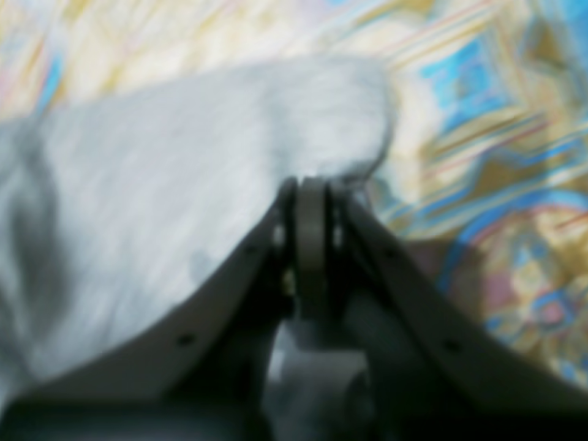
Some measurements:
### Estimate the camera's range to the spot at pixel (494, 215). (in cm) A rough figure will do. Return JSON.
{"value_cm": 12}

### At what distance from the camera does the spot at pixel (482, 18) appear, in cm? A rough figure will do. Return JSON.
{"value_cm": 12}

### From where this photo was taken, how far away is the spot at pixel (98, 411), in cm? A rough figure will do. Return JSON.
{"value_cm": 4}

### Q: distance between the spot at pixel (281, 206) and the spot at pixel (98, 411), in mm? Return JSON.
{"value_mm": 67}

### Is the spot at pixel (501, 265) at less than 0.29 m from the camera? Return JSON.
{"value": true}

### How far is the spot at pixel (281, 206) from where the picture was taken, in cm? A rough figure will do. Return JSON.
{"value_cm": 10}

